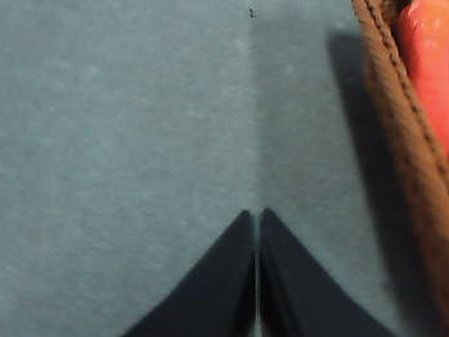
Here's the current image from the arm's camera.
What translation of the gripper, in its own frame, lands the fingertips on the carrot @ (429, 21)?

Right by 0.114 metres / down by 0.026 metres / forward by 0.277 metres.

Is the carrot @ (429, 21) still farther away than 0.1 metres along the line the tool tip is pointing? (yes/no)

Yes.

